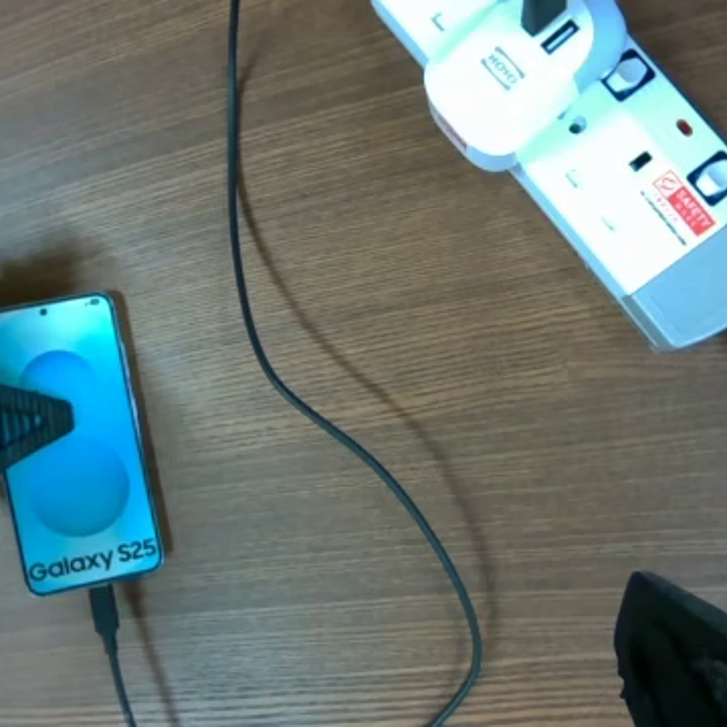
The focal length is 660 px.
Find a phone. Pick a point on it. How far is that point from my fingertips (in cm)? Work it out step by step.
Where the fingertips would meet: at (301, 602), depth ≈ 9.5 cm
Phone: at (51, 344), depth ≈ 33.9 cm
Forward = object depth − fingertip depth = 33.9 − 9.5 = 24.4 cm
Right of the fingertips ≈ -13.0 cm
Down from the fingertips ≈ -4.4 cm
Distance = √(forward² + right² + down²) = √(24.4² + (-13.0)² + (-4.4)²) = 28.0 cm
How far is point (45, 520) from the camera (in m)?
0.335
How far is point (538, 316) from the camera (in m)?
0.295
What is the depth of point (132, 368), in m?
0.343
